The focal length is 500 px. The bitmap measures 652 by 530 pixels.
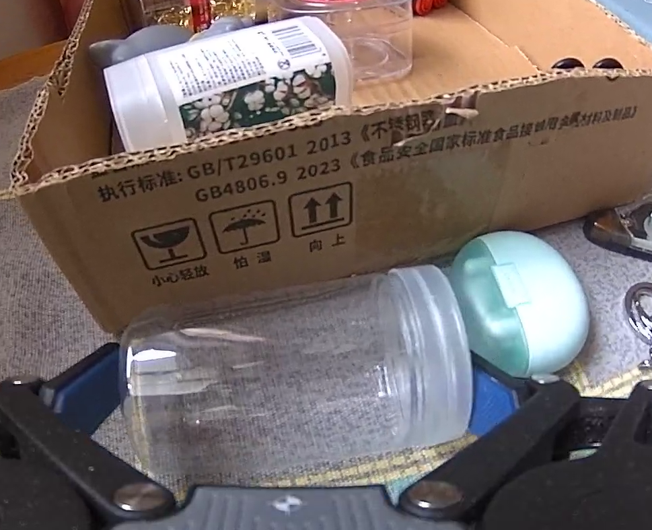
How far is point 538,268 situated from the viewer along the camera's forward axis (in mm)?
170

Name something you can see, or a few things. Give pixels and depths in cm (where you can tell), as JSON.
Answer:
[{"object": "cardboard box", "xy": [360, 209], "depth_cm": 16.1}, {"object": "mint round case", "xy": [522, 314], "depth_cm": 15.8}, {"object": "white bottle", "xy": [226, 81], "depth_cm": 15.1}, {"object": "clear plastic jar", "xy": [293, 371]}, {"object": "clear tub", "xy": [347, 21]}]

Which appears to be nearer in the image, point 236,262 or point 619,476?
point 619,476

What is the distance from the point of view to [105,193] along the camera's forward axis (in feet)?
0.415

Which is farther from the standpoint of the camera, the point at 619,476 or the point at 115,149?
the point at 115,149

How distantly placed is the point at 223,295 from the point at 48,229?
0.217 feet

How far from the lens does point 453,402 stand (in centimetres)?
12.4

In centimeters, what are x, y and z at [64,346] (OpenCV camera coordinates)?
(-10.1, 3.3, 17.5)

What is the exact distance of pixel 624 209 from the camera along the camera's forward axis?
0.205 m

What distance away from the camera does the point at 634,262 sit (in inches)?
7.77

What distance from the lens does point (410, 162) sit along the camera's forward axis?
0.494 feet

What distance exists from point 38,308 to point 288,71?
13.7 cm

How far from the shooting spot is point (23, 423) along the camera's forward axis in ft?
0.248

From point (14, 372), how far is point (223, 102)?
129mm

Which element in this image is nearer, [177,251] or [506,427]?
[506,427]

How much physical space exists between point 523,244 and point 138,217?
5.32 inches

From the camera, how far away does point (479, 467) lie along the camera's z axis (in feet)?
0.224

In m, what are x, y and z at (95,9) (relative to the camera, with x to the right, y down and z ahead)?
(-0.123, -0.137, 0.225)
